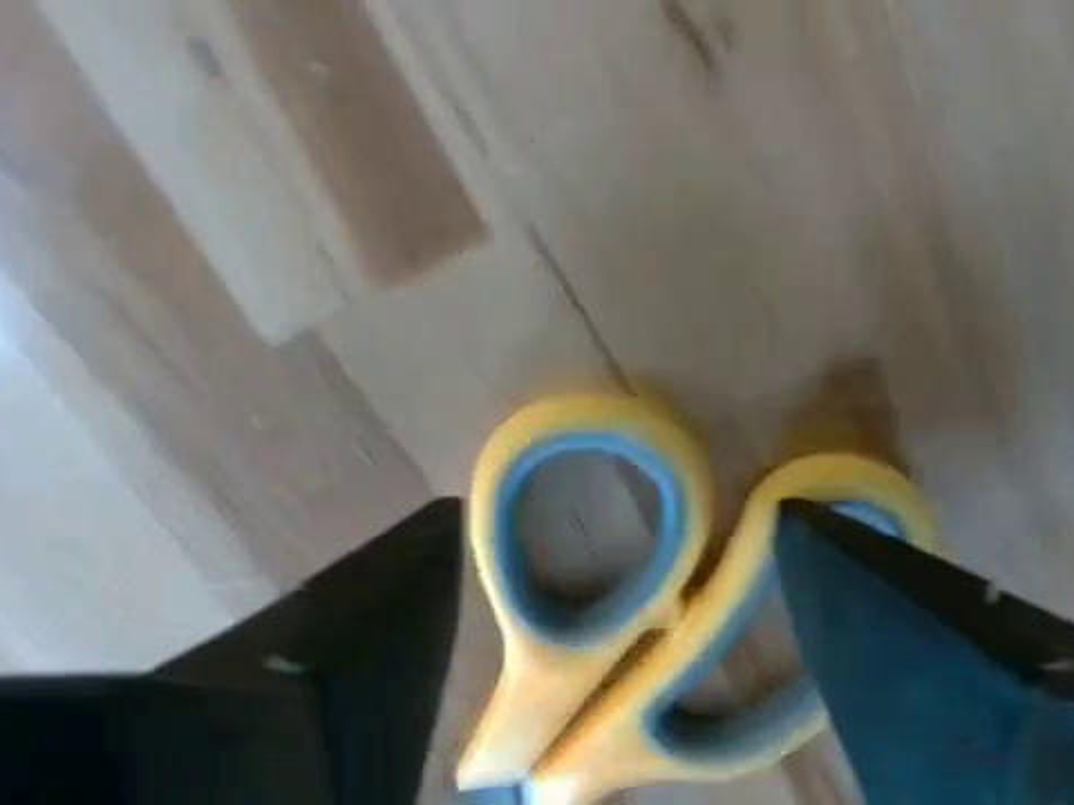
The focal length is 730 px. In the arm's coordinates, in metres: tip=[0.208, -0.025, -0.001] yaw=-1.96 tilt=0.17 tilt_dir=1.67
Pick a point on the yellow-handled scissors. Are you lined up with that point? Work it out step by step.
Yellow-handled scissors: pixel (620, 557)
Going straight down, the gripper lands at: (643, 496)
Gap right in the image ≈ -0.004 m
Gap up in the image ≈ -0.012 m
Image right, in the arm's axes = (cos(yaw), sin(yaw)) = (cos(-1.96), sin(-1.96)) = (-0.379, -0.925)
Image up, in the arm's axes = (-sin(yaw), cos(yaw)) = (0.925, -0.379)
Move = gap right · image right + gap up · image up = -0.004 · (-0.379, -0.925) + (-0.012) · (0.925, -0.379) = (-0.010, 0.008) m
New position = tip + move = (0.208, -0.025) + (-0.010, 0.008) = (0.198, -0.017) m
Distance to move = √((-0.010)² + 0.008²) = 0.013 m
Lined up (within 0.02 m)? 0.013 < 0.02, so yes
